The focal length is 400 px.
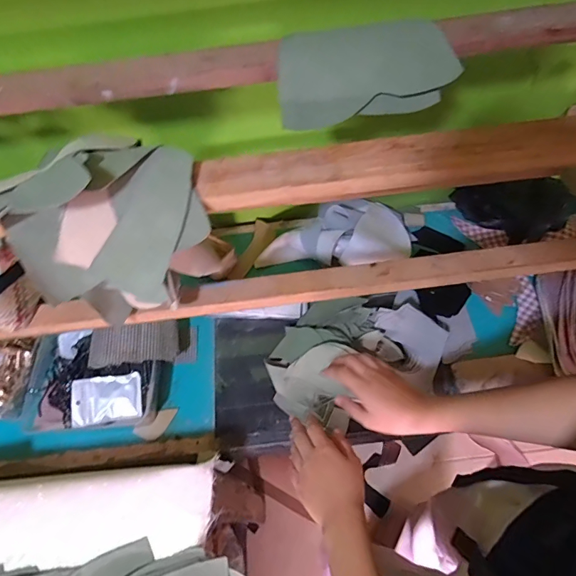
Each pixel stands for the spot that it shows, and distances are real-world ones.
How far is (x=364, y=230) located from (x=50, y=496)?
0.604 metres

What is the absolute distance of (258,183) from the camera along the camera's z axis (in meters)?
0.323

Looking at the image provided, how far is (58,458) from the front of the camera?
2.176ft

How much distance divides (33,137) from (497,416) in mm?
771

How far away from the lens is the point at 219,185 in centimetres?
32.8

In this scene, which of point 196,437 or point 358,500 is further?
point 196,437

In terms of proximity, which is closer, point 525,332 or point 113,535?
point 113,535

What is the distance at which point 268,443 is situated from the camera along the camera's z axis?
0.644m

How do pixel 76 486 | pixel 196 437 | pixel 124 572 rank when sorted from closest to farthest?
pixel 124 572, pixel 76 486, pixel 196 437

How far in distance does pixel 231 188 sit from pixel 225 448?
0.465 meters

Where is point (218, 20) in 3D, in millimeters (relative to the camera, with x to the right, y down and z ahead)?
(-93, -357, 526)

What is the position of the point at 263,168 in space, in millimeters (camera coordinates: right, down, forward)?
(-21, -100, 332)

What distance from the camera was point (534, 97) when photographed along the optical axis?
69.7 centimetres

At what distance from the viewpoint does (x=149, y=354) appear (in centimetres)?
65.9

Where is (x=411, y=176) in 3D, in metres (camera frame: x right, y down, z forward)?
(0.101, -0.091, 0.326)

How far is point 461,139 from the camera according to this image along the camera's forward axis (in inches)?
12.94

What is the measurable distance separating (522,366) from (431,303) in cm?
17.5

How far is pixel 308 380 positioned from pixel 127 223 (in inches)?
16.12

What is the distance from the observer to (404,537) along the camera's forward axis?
104.0 cm

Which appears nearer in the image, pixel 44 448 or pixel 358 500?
pixel 358 500

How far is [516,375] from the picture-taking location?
0.667 m

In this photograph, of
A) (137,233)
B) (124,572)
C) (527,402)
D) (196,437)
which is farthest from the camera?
(196,437)

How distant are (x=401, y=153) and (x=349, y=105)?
107 millimetres
